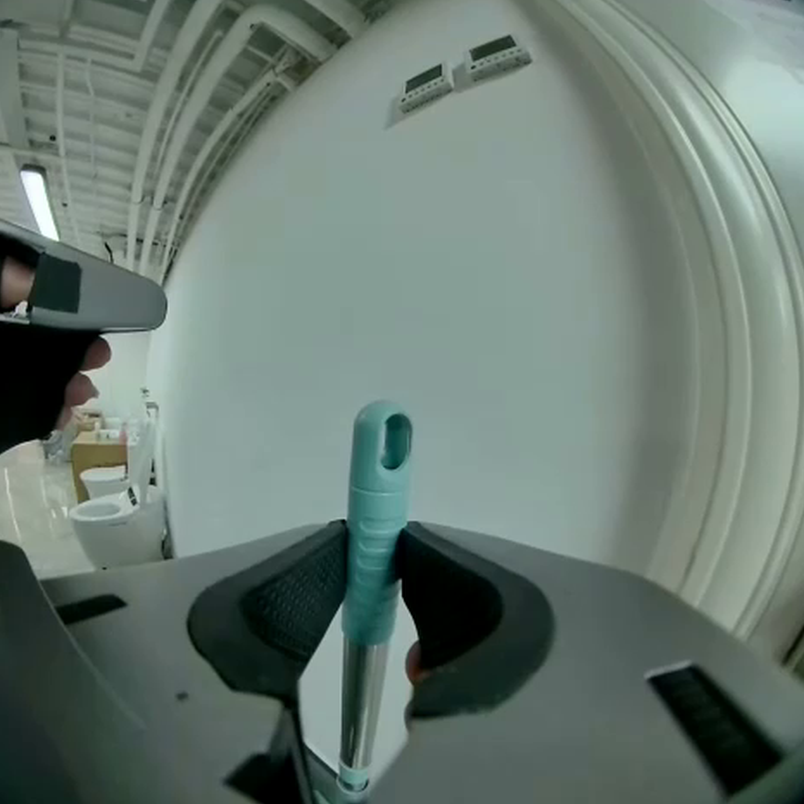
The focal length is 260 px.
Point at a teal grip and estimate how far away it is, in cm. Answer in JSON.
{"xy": [380, 432], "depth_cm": 9.9}
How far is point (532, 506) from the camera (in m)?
0.167
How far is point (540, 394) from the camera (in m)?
0.171
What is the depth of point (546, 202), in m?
0.165
